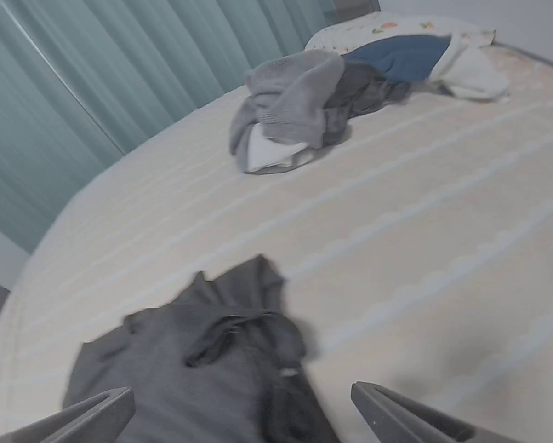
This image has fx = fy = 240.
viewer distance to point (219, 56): 49.3 inches.
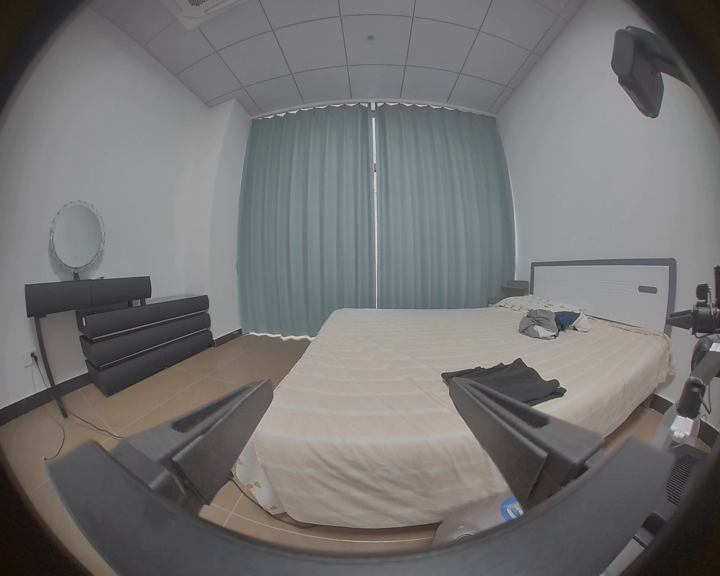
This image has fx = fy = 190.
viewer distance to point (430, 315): 55.7 inches.
